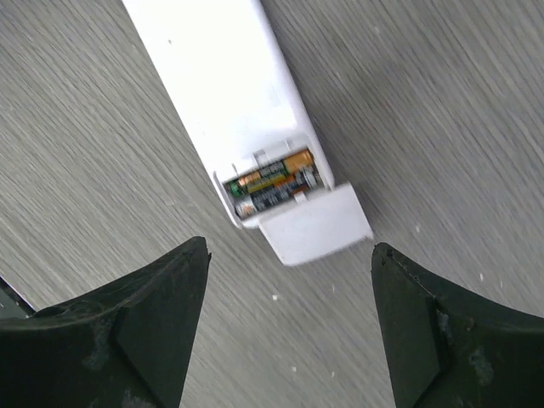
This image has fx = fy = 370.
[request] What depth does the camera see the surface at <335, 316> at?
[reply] 208 millimetres.
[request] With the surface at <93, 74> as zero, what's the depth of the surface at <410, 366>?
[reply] -95 millimetres.
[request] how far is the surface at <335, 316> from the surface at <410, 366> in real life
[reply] 117 millimetres.
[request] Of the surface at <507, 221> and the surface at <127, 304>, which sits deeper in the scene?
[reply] The surface at <507, 221>.
